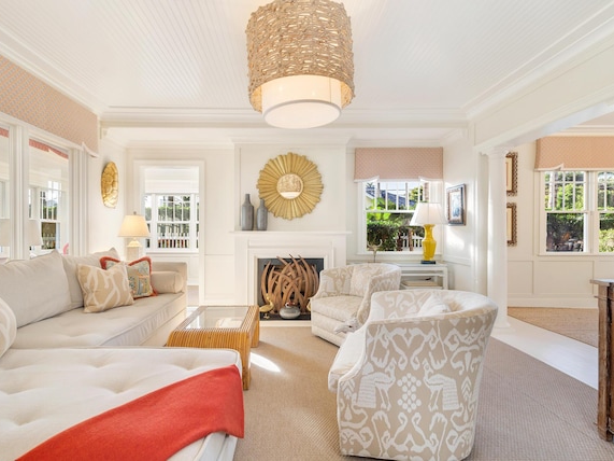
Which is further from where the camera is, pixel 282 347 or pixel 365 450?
pixel 282 347

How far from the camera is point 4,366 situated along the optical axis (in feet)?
5.19

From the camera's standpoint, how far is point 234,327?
2586mm

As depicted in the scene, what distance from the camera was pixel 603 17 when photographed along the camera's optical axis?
7.80 ft

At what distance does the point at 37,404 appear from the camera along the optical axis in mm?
1192

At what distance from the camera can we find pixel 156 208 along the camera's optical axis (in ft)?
21.4

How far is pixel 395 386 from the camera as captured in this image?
5.34 feet

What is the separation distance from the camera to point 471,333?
1.59 m

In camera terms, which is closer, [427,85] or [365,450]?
[365,450]

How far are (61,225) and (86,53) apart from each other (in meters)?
1.85

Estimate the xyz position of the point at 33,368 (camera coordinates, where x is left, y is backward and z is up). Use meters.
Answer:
(1.26, -1.51, -0.64)

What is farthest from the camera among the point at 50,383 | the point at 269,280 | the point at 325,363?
the point at 269,280

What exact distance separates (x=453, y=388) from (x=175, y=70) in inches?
126

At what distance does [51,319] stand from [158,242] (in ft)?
14.6

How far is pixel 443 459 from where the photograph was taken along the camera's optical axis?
5.40 feet

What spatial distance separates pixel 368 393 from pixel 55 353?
1.62 meters

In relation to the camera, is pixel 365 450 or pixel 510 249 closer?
pixel 365 450

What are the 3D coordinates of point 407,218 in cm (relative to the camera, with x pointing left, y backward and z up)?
(-153, -527, 19)

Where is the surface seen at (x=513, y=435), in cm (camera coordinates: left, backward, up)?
(-117, -198, -117)

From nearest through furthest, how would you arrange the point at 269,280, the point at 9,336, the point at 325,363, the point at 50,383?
the point at 50,383
the point at 9,336
the point at 325,363
the point at 269,280

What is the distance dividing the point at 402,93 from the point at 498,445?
10.4ft

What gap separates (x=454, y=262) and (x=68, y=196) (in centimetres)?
490

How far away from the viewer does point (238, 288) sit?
4493 mm
